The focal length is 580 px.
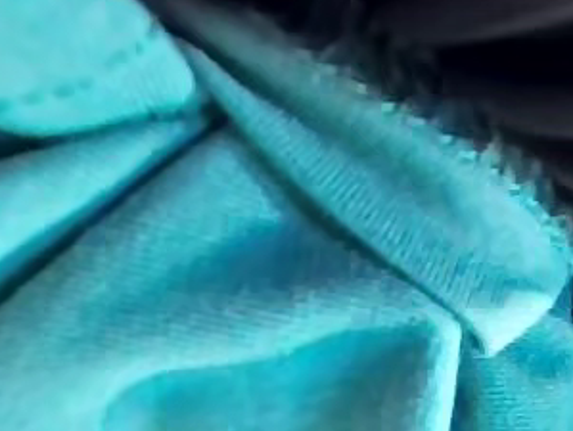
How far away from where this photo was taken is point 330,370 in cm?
6.3

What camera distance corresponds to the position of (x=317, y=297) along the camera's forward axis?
61mm

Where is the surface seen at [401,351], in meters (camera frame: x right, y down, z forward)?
(0.012, 0.015, 0.060)

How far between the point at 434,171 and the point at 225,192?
2.2cm

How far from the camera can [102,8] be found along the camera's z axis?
0.061 metres

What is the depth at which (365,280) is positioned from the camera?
0.061m

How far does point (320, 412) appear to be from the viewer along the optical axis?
6.4 centimetres

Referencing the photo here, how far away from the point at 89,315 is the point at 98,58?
26 millimetres

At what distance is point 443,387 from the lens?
5.9cm

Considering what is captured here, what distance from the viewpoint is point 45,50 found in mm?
62

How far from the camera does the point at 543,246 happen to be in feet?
0.193

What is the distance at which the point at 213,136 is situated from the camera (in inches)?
2.56

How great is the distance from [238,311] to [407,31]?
0.033 m

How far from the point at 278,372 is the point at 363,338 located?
1.1 centimetres

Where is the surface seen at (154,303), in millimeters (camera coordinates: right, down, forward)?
(-14, 10, 63)

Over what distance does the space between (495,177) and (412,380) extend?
0.076ft

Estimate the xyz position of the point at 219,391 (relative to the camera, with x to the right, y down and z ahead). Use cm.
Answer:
(-0.8, 2.1, 6.7)

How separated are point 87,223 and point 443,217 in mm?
38
